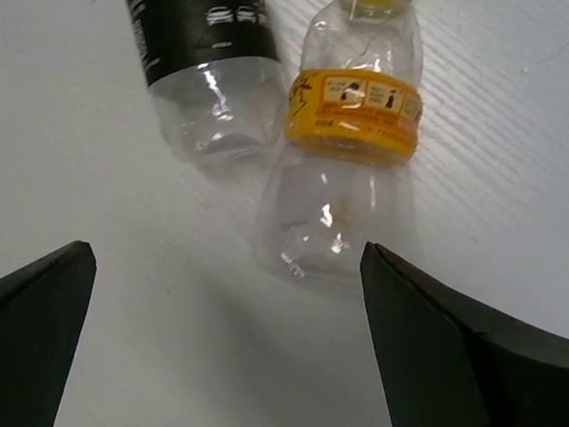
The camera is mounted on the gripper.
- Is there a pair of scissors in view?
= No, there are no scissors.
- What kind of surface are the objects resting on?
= They are resting on a smooth, pale grey-white surface.
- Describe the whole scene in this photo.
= Two clear plastic bottles lie near each other on a pale surface, one with a black label and the other with an orange label. Two dark gripper fingers reach in from the bottom corners, with nothing held between them.
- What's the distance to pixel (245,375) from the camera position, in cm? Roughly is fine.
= 27
